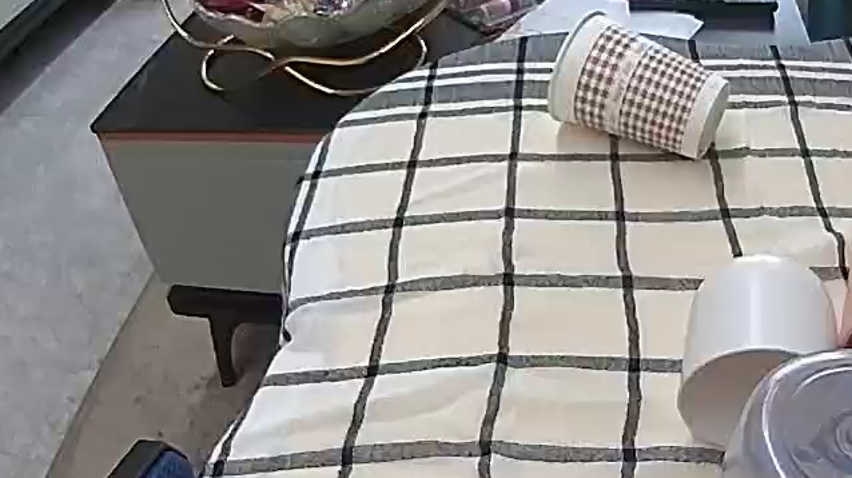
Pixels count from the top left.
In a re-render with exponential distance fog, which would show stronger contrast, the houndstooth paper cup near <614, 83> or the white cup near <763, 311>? the white cup
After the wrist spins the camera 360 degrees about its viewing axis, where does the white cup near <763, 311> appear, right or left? right
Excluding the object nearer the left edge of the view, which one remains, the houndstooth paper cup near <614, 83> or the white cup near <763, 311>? the white cup
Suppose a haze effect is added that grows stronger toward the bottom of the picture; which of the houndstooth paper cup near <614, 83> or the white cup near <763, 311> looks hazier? the white cup
